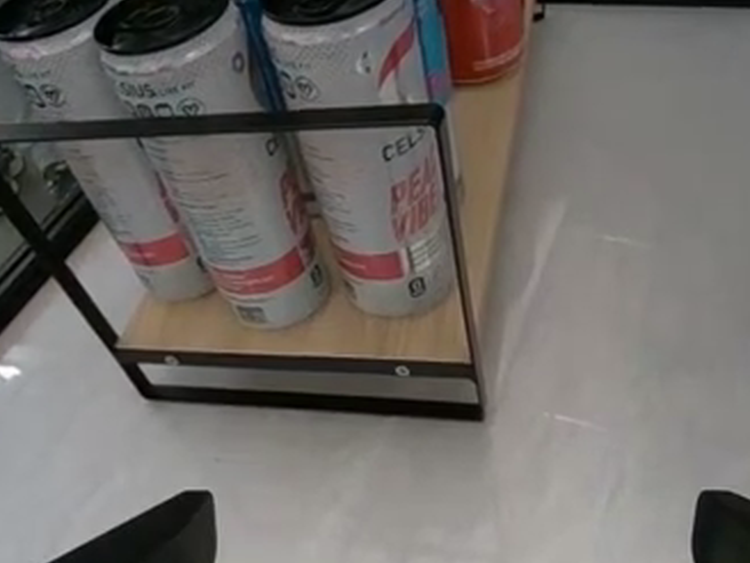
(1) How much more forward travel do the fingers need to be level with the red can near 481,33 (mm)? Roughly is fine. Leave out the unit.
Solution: 399
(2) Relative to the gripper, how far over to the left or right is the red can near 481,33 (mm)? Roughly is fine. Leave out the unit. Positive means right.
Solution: 51
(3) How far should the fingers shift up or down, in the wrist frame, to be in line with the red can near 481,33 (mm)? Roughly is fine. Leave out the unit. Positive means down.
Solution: -108
